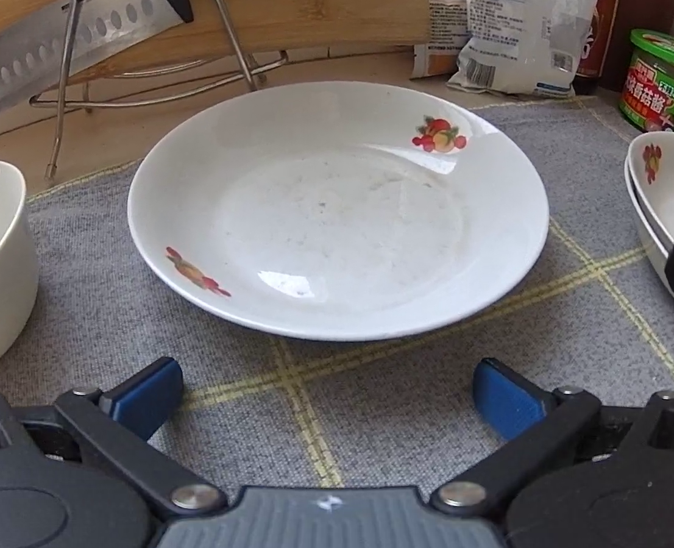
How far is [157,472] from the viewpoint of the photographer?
0.213 feet

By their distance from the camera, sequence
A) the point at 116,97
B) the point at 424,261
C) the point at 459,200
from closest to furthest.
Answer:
the point at 424,261 → the point at 459,200 → the point at 116,97

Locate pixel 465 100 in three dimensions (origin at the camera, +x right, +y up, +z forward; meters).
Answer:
(0.098, 0.130, 0.315)

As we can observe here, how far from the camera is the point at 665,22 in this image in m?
0.312

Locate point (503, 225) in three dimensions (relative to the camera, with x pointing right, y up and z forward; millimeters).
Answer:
(70, 20, 182)

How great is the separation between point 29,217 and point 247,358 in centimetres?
15.5

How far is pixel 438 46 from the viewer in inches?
12.61

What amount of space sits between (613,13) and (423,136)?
0.246 m

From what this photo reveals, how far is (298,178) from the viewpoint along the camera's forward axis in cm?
22.5

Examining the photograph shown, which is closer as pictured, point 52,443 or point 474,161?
point 52,443

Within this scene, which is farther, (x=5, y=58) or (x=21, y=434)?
(x=5, y=58)

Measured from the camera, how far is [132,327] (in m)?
0.165

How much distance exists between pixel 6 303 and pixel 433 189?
0.653 ft

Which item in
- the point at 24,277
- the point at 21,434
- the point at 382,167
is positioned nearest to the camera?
the point at 21,434

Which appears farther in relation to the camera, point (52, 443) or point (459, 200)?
point (459, 200)

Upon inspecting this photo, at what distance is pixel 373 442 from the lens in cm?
13.8

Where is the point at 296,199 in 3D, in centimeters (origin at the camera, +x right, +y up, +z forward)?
(-1.9, 3.6, 21.4)

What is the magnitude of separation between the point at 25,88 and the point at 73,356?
17.5 cm

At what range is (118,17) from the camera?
20.5cm

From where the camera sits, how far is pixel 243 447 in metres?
0.136

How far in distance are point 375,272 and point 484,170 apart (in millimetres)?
82

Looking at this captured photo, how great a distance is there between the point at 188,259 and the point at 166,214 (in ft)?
0.087

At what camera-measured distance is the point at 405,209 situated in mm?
211
